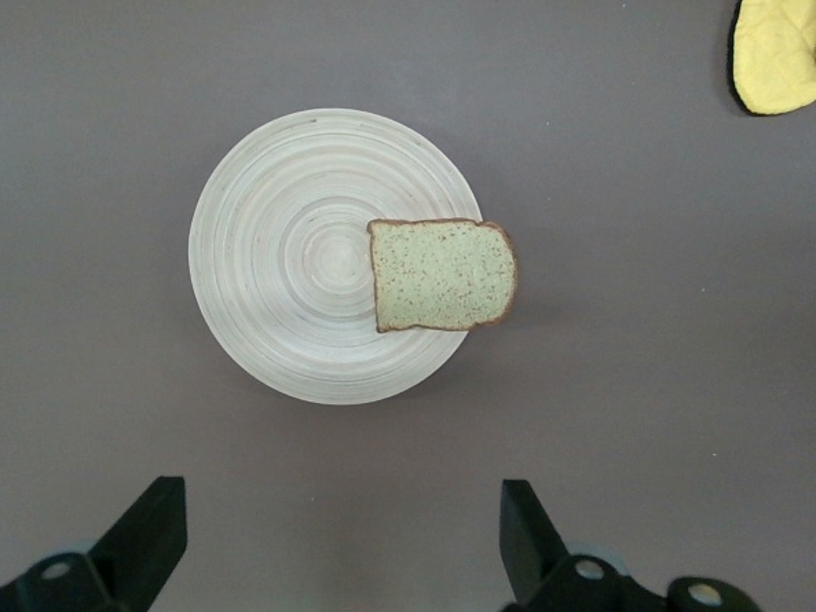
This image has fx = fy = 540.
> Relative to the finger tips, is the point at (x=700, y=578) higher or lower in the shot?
lower
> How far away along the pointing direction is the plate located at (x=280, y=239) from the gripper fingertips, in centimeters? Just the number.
39.9
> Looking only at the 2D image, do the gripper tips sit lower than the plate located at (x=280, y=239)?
yes
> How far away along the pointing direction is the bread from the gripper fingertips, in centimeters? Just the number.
36.0
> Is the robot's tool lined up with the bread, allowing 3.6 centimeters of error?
no
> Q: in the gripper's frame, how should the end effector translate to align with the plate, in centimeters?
9.4 left, then 7.7 up
